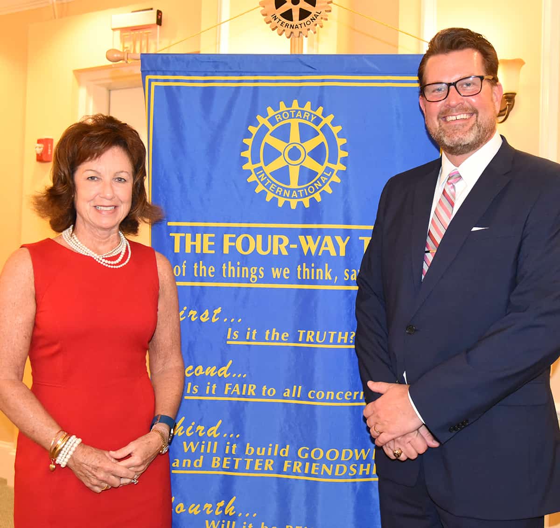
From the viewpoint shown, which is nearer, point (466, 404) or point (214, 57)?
point (466, 404)

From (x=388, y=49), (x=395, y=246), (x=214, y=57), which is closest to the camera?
(x=395, y=246)

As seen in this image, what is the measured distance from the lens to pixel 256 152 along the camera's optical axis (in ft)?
7.13

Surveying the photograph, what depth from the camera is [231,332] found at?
2168mm

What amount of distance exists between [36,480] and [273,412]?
0.84 m

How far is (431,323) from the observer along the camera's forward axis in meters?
1.63

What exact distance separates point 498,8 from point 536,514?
8.69 ft

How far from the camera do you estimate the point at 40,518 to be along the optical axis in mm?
1615

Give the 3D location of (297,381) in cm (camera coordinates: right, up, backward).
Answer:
(6, -43, -214)

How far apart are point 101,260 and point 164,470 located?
26.9 inches

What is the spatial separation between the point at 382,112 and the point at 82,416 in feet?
4.81

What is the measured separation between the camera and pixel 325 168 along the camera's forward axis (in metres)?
2.15

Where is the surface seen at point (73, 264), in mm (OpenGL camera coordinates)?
(-619, -2, -1734)

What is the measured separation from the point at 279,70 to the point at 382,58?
387 millimetres

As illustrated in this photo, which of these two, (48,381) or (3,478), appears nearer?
(48,381)

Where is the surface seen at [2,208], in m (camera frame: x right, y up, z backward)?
(-2.11, 0.42, -4.40)

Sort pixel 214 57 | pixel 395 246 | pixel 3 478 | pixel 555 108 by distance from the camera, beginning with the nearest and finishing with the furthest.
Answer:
pixel 395 246
pixel 214 57
pixel 555 108
pixel 3 478

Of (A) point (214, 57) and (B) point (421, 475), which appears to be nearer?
(B) point (421, 475)

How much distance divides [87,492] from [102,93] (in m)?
3.26

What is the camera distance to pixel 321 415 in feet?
6.96

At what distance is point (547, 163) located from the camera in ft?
5.46

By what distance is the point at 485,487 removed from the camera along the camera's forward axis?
155cm

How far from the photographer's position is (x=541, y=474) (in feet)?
5.07
